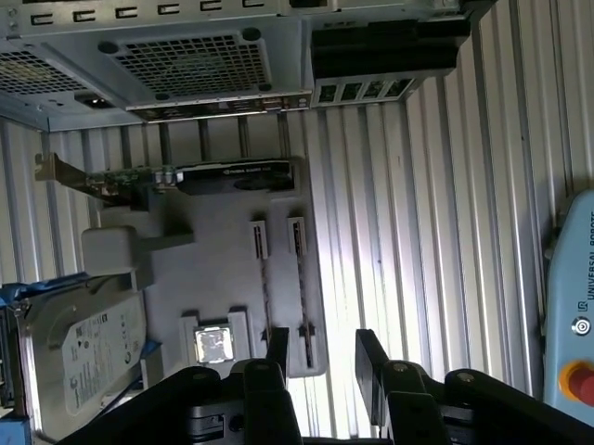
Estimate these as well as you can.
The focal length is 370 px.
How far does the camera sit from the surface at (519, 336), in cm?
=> 36.9 cm from the camera.
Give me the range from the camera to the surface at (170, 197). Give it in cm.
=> Roughly 35.4 cm from the viewpoint.
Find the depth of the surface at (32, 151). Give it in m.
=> That's 0.359 m.
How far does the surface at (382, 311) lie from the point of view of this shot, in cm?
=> I'd say 36.6 cm.
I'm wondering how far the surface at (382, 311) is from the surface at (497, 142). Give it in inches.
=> Roughly 8.0 in.
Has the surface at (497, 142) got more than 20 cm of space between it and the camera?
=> yes
